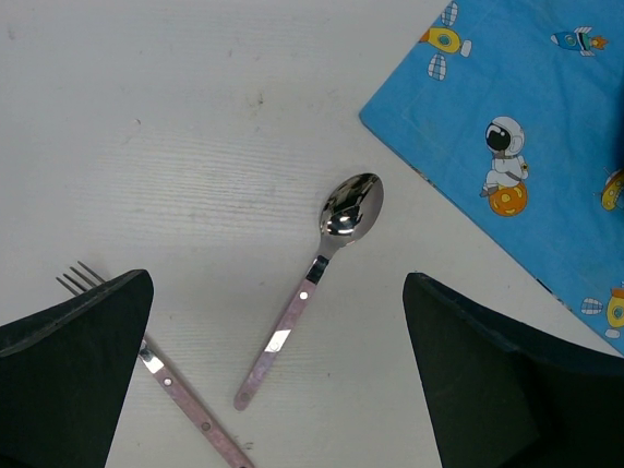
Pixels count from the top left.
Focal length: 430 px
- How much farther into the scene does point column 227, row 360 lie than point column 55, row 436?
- About 24.6 cm.
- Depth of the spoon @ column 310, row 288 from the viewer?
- About 33.9 cm.
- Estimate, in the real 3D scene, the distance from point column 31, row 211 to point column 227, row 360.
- About 18.8 cm.
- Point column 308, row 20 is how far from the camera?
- About 34.3 cm.
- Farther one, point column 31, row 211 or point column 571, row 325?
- Point column 571, row 325.
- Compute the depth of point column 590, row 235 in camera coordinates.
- About 38.3 cm.
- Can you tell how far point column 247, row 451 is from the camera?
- About 33.7 cm.
